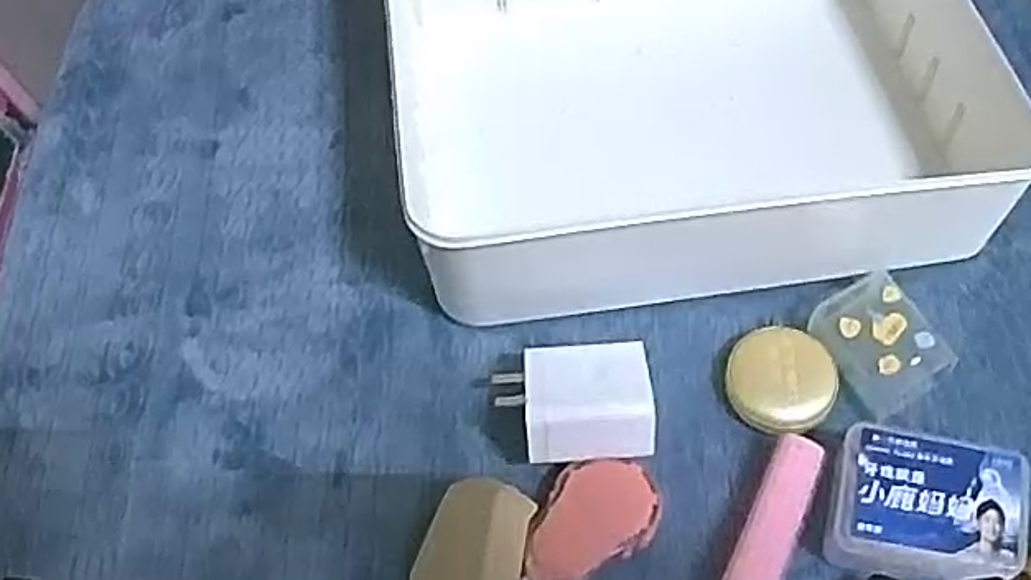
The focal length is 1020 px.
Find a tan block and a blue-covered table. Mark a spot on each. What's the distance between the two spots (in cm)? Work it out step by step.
Tan block: at (471, 547), depth ≈ 40.4 cm
Blue-covered table: at (195, 449), depth ≈ 46.2 cm
Offset in the image plane ≈ 13.5 cm
Depth offset = 46.2 - 40.4 = 5.8 cm
Straight-line distance = √(offset in the image plane² + depth offset²) = √(13.5² + 5.8²) = 14.7 cm
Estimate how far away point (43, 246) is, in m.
0.530
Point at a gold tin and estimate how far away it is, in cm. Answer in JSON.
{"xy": [778, 378], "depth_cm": 45.3}
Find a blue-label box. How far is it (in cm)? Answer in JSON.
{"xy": [934, 516], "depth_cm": 39.3}
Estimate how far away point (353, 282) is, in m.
0.509
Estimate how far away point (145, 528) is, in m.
0.441
